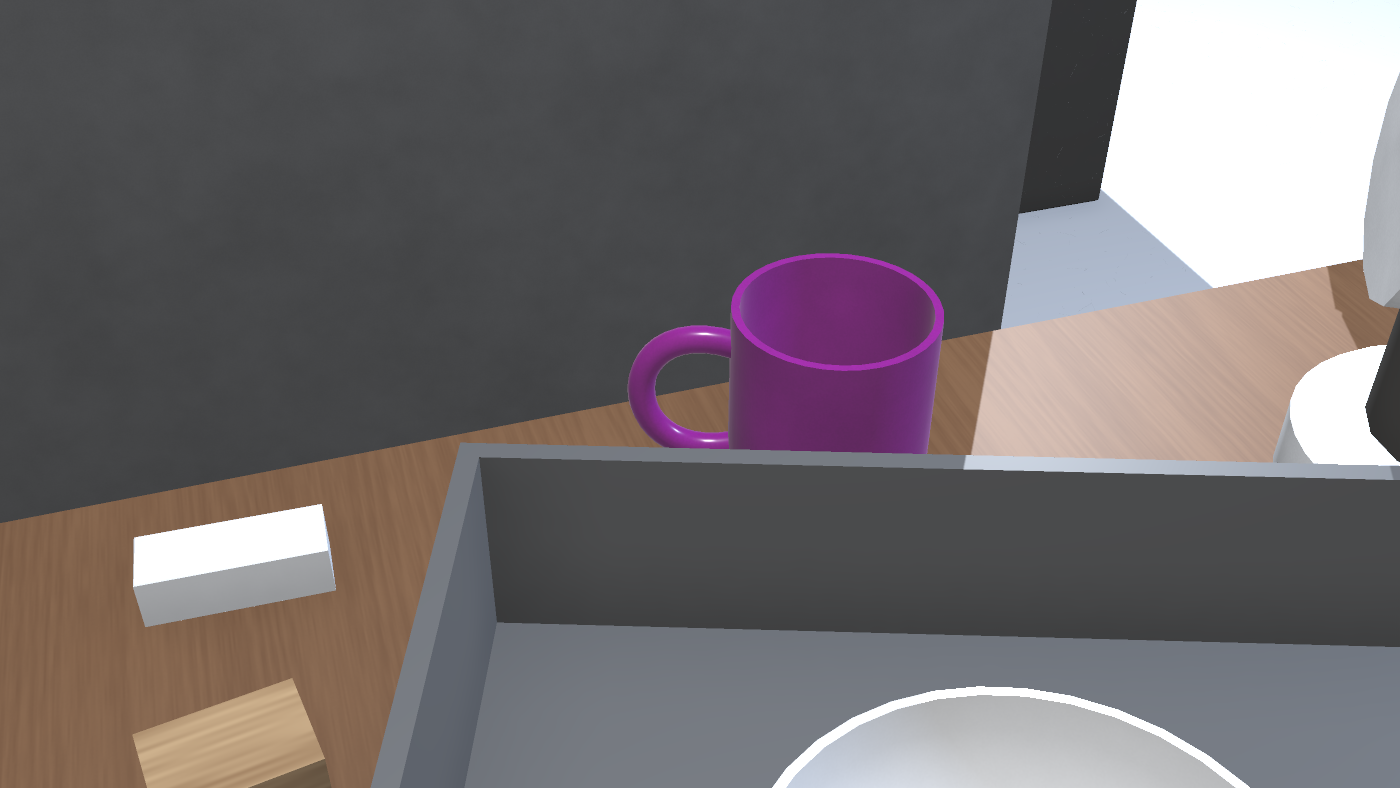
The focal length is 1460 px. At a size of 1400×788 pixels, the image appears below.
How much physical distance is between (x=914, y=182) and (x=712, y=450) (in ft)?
1.955

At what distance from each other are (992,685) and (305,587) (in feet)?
0.769

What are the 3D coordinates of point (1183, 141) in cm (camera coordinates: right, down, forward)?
(82.9, -43.3, 250.4)

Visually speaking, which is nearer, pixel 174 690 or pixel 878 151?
pixel 174 690

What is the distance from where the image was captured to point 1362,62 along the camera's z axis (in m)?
2.771

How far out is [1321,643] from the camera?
0.487 metres

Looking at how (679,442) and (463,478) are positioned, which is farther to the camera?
(679,442)

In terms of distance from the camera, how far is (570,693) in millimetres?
468

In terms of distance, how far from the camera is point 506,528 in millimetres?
467

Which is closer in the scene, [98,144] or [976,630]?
[976,630]

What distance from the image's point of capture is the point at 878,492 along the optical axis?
0.453m

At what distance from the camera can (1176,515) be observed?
455 millimetres

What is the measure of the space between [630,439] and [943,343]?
14.9cm

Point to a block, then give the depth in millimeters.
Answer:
[232, 565], 490 millimeters

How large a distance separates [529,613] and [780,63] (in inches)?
20.70

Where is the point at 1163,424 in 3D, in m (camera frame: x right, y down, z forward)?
(0.187, 0.012, 0.588)

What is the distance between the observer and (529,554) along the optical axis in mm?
474

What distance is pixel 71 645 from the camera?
19.18 inches
